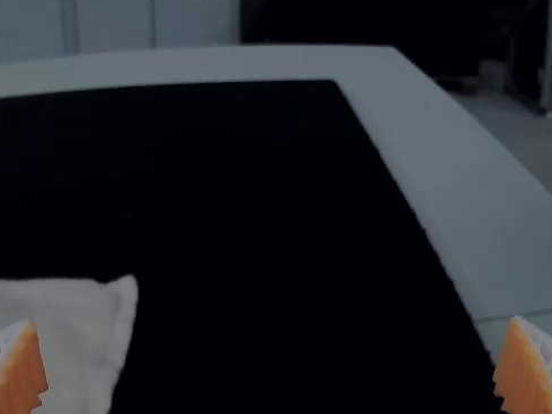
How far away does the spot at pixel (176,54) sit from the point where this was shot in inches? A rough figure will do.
41 inches
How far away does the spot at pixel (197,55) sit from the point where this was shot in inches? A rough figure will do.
41 inches
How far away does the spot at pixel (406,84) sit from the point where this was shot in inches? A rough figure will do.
37 inches
